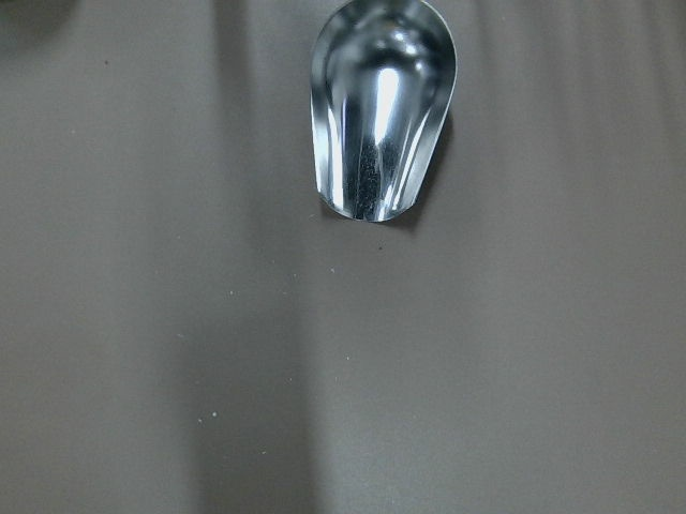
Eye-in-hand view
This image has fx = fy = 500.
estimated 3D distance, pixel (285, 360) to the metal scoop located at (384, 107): 19.0 cm
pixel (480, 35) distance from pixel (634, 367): 26.2 cm
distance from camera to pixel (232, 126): 36.8 cm
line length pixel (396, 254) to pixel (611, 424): 18.9 cm
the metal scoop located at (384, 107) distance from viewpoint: 34.1 cm
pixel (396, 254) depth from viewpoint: 35.7 cm
